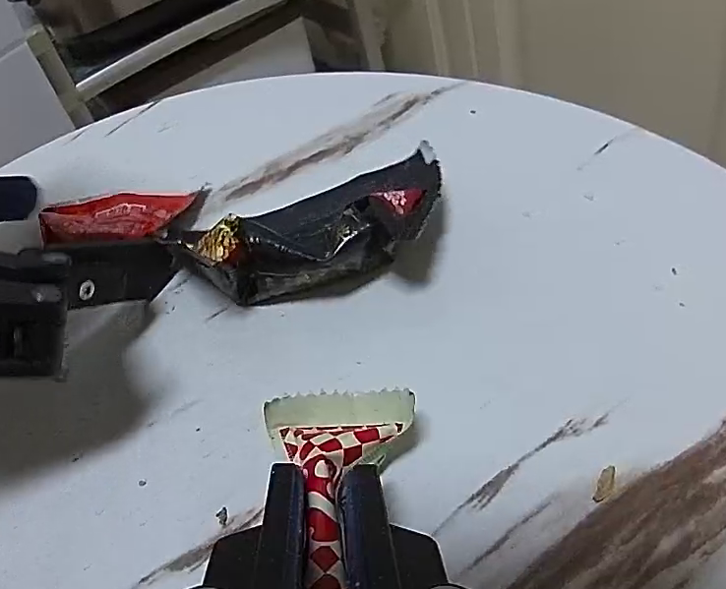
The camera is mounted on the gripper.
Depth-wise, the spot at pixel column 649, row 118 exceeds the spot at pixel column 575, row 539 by 46 centimeters.
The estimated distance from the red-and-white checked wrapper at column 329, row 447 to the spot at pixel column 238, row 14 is 71 centimeters.
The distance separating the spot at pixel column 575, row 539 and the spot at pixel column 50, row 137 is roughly 104 centimeters.
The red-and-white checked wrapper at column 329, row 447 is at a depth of 13 centimeters.
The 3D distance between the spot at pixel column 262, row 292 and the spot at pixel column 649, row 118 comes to 56 centimeters.
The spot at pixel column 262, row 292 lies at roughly 17 centimeters from the camera.
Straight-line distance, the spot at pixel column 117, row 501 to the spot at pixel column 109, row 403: 3 centimeters.
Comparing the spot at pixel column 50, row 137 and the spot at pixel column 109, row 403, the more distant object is the spot at pixel column 50, row 137.
